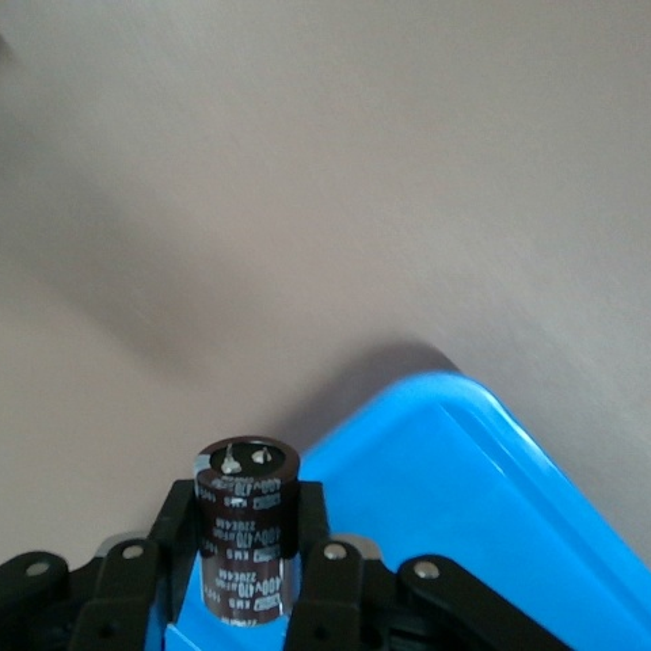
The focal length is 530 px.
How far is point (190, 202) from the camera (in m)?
0.255
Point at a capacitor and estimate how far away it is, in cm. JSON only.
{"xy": [244, 529], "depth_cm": 14.6}
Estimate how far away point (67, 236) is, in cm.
26.2
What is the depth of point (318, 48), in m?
0.235
